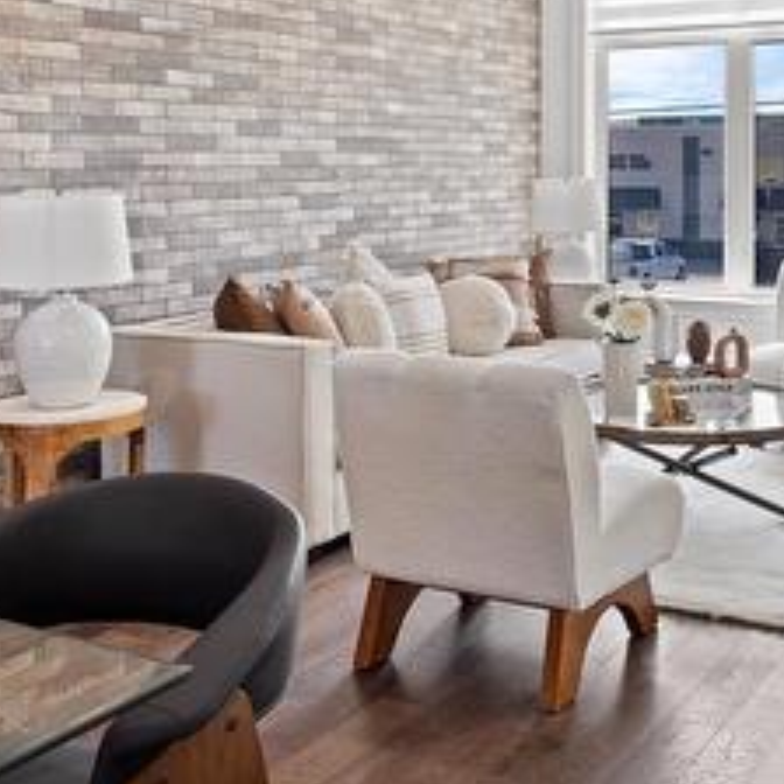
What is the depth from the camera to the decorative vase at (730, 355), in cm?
501.2
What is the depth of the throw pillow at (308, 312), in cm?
443.9
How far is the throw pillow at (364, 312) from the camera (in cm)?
471.1
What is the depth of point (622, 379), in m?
4.395
